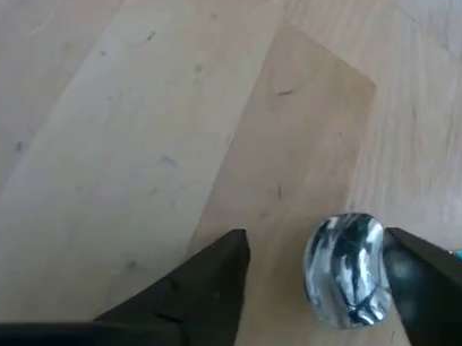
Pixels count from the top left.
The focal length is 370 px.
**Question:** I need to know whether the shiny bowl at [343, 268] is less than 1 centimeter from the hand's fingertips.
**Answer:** no

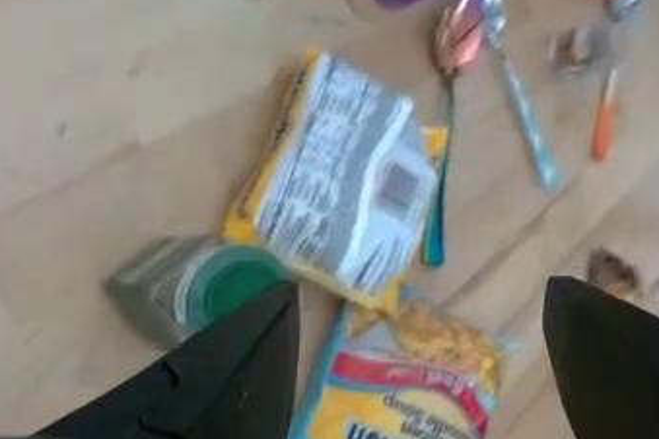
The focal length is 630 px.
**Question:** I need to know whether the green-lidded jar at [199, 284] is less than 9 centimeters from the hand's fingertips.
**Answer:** no

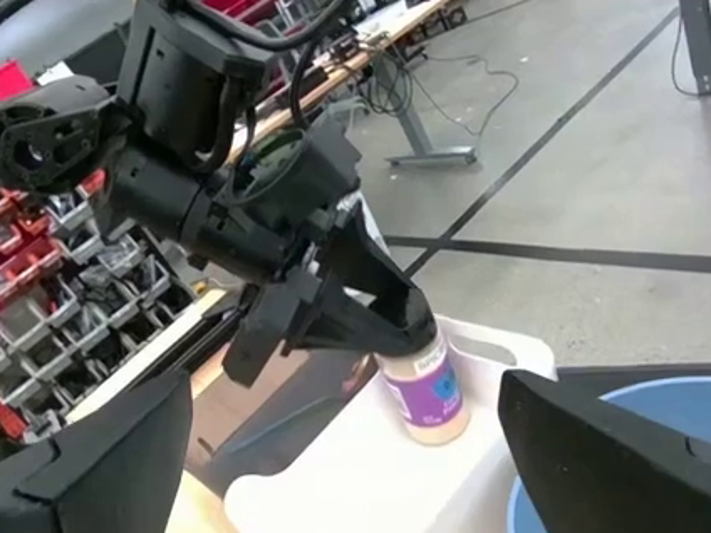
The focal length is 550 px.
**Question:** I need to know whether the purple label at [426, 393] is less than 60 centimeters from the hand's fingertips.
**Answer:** yes

